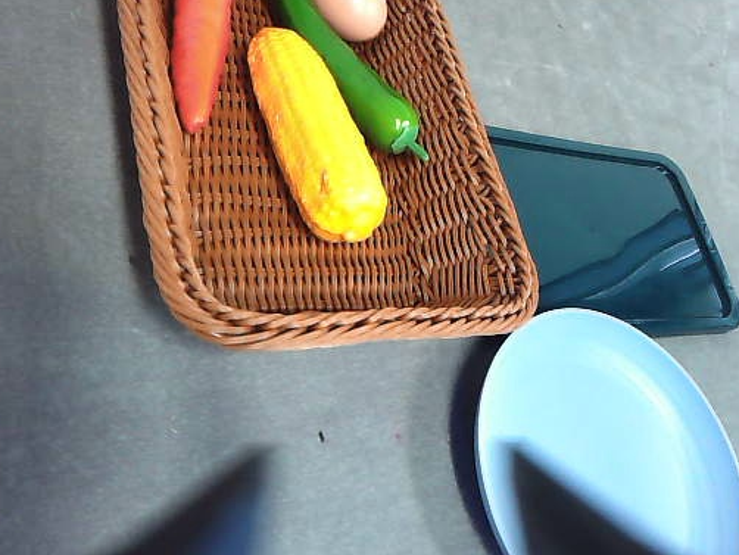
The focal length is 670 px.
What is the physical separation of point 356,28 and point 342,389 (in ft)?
0.744

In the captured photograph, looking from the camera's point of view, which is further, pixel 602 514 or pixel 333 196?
pixel 602 514

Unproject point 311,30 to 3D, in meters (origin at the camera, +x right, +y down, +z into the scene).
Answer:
(-0.034, -0.147, 0.404)

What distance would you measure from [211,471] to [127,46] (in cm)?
19.4

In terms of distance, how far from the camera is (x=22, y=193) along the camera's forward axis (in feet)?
1.048

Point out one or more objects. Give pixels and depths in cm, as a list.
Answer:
- basket (334, 259): 36.7 cm
- green pepper (349, 68): 39.8 cm
- black tray (613, 231): 50.6 cm
- plate (613, 446): 41.0 cm
- carrot (203, 25): 35.5 cm
- corn (315, 134): 33.9 cm

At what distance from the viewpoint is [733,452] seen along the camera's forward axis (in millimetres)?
426

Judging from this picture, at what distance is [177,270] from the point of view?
0.870 ft

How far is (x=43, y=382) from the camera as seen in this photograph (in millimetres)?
286

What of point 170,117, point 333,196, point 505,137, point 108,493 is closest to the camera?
point 108,493

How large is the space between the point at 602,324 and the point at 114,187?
11.64 inches

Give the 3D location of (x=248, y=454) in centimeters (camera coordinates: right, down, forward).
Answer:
(-5.6, 8.2, 31.0)

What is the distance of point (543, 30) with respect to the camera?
1.966 feet

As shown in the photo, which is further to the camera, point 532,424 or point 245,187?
point 532,424

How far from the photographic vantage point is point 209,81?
353 mm

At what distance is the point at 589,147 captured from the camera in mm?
537

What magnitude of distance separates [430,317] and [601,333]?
0.163 metres

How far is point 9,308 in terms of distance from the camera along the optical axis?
11.55 inches
